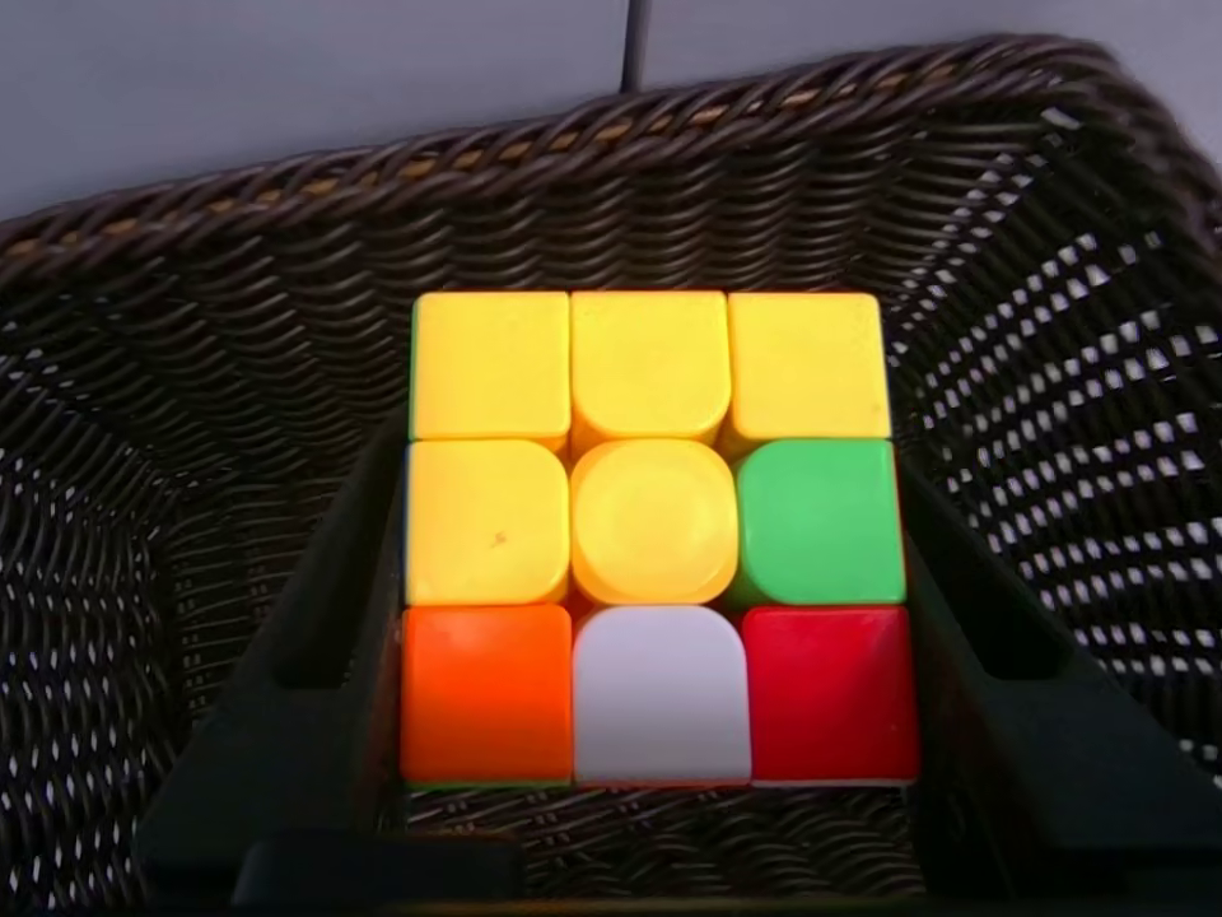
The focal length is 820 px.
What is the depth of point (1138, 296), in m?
0.18
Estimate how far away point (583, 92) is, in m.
0.18
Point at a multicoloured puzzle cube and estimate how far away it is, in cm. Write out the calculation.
Position in the image: (658, 632)
Opposite edges: (406, 538), (901, 538)
Span in the image = 901 - 406 = 495 px
True span: about 5.7 cm
Distance from the camera = focal length * true span / span in the image = 820 * 5.7 / 495 = 9.4 cm
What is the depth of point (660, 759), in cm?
8.8
